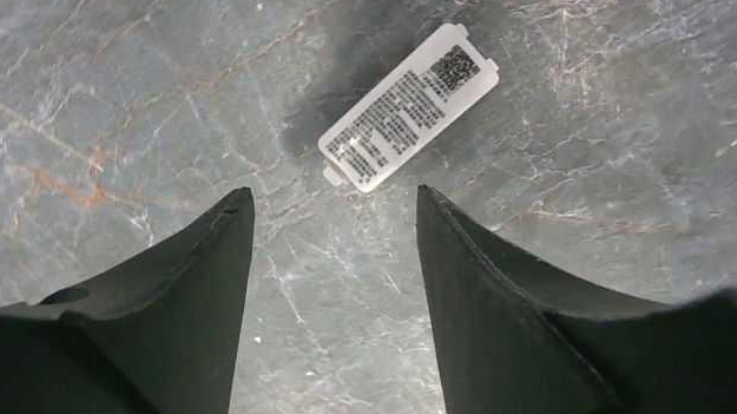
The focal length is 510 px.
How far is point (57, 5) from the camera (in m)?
0.17
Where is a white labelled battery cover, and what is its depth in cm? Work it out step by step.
Location: (443, 77)
Edges: (326, 177), (475, 49)
Size in pixels = √((475 - 326)² + (177 - 49)²) = 196 px
Actual size ≈ 6.3 cm
Distance from the camera = focal length · actual size / size in pixels = 510 · 6.3 / 196 = 16.4 cm
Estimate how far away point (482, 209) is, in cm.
16.9
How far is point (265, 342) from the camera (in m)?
0.21
